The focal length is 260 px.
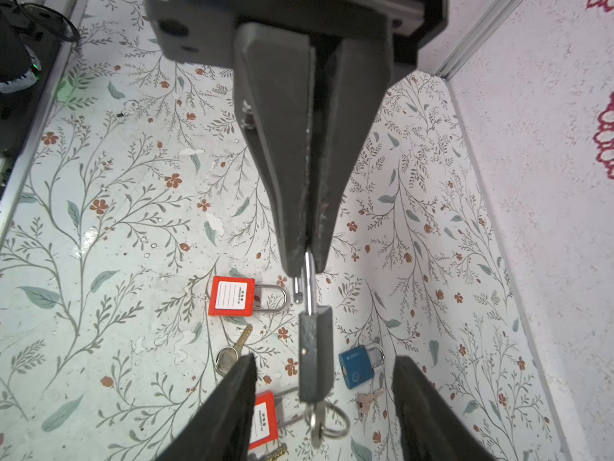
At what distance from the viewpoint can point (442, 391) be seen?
354mm

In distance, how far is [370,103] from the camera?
0.085 m

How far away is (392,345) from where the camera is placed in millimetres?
353

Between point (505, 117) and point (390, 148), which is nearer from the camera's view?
point (390, 148)

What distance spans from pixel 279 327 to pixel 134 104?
0.329 meters

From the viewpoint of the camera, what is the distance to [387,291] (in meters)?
0.377

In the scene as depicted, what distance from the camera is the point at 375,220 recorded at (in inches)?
16.27

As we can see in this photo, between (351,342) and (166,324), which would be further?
(351,342)

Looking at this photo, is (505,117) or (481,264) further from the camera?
(505,117)

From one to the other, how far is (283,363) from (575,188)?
1.784 ft

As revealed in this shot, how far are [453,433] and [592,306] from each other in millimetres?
548

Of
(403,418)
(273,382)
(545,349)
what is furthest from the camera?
(545,349)

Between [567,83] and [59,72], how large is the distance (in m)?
0.780

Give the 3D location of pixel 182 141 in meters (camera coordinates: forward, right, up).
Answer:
(0.357, -0.164, 0.112)

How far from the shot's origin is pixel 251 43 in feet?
0.228

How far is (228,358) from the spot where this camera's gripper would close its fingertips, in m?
0.228

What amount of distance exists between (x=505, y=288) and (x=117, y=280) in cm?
59.1

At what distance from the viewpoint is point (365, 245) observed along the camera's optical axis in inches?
15.40

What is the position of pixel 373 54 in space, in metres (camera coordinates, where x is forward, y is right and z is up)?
(0.079, 0.021, 0.052)

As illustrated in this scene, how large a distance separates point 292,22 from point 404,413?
0.116 meters

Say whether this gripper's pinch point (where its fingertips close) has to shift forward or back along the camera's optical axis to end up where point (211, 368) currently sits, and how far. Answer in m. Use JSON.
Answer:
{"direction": "forward", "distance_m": 0.189}

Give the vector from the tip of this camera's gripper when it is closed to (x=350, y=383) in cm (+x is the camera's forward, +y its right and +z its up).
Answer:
(21.3, 4.7, -12.1)

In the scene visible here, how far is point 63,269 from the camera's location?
0.275 meters

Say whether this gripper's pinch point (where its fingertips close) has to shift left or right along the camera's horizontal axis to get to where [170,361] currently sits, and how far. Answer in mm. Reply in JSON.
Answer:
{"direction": "left", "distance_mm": 142}

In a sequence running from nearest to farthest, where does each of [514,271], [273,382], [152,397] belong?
[152,397], [273,382], [514,271]

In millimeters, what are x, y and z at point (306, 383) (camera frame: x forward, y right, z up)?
(94, 0, -50)

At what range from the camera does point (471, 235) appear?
18.61 inches
